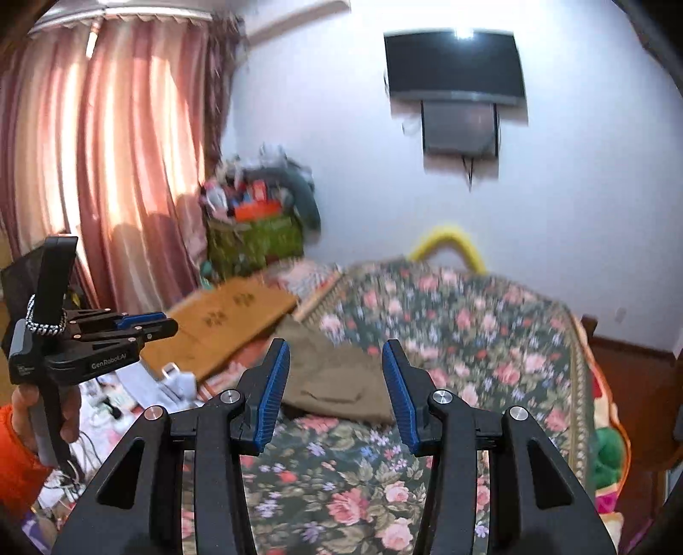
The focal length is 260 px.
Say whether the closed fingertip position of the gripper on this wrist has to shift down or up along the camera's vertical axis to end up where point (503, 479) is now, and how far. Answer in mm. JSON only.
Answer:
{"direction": "down", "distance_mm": 18}

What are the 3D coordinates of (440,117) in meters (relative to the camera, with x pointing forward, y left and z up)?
(1.065, -0.541, 0.840)

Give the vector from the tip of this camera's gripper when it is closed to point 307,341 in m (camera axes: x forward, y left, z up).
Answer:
(0.439, 0.059, -0.090)

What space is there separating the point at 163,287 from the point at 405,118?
1.788 metres

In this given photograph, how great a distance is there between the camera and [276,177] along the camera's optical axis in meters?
1.558

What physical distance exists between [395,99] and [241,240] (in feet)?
4.144

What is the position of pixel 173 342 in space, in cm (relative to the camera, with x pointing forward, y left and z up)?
(66.9, 47.5, -17.6)

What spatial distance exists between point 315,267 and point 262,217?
59.8 cm

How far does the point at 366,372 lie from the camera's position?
0.434 metres

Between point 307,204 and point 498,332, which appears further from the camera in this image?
point 307,204

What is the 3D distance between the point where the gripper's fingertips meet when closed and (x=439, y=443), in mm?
75

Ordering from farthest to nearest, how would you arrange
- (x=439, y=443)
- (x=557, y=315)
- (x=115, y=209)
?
(x=115, y=209) > (x=557, y=315) > (x=439, y=443)

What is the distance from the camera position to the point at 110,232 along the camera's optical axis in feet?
3.697

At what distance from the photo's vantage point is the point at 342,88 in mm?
1310

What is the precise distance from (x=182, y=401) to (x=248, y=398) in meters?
0.592

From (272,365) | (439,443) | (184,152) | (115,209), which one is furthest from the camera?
(184,152)

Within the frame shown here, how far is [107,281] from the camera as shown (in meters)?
1.116

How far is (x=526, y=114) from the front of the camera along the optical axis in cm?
86.0

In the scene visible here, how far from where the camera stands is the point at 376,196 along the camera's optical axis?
151.9cm

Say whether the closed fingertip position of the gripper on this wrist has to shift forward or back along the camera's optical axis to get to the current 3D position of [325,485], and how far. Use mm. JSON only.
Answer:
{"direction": "forward", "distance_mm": 128}

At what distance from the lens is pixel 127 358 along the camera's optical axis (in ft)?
0.476

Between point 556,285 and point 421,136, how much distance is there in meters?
1.147

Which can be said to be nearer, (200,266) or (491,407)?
(491,407)

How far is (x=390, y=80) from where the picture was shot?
3.585 ft

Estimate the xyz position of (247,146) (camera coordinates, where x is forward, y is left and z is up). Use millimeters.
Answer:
(1854, 695, 1113)

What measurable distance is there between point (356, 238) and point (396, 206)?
355 mm

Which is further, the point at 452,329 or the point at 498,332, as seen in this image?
the point at 452,329
